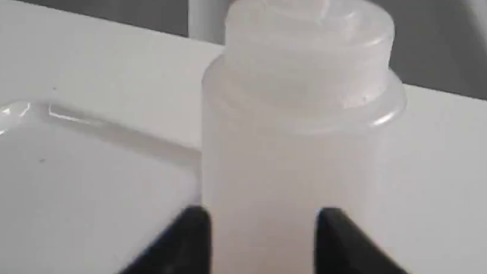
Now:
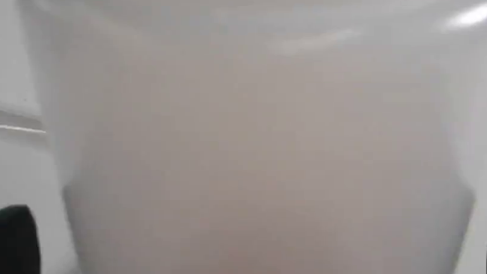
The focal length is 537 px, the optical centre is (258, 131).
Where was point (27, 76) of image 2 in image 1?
[121, 98]
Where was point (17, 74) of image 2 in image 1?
[113, 96]
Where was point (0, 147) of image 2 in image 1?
[106, 149]
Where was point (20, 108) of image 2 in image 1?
[117, 121]
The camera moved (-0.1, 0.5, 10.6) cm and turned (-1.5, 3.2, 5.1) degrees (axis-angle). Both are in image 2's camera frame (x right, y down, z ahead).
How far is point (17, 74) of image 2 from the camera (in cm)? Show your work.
In image 1: (113, 96)
Lens distortion: small
With the camera's turn undone = (113, 96) rotated by (1.5, -3.2, -5.1) degrees = (77, 96)
Disparity in x = 77 − 17 = 60 px
Pixels from centre = 77 − 258 = -181 px
Depth = (focal length × move right − pixels from centre × move ahead) / disparity = (537 × (-0.1) − (-181) × 10.6) / 60 = (-53.7 − (-1918.6)) / 60 = 1864.9 / 60 = 31.1 cm
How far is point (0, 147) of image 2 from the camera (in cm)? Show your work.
In image 1: (106, 149)
Lens distortion: small
With the camera's turn undone = (106, 149) rotated by (1.5, -3.2, -5.1) degrees = (75, 150)
Disparity in x = 75 − 0 = 75 px
Pixels from centre = 75 − 258 = -183 px
Depth = (focal length × move right − pixels from centre × move ahead) / disparity = (537 × (-0.1) − (-183) × 10.6) / 75 = (-53.7 − (-1939.8)) / 75 = 1886.1 / 75 = 25.1 cm
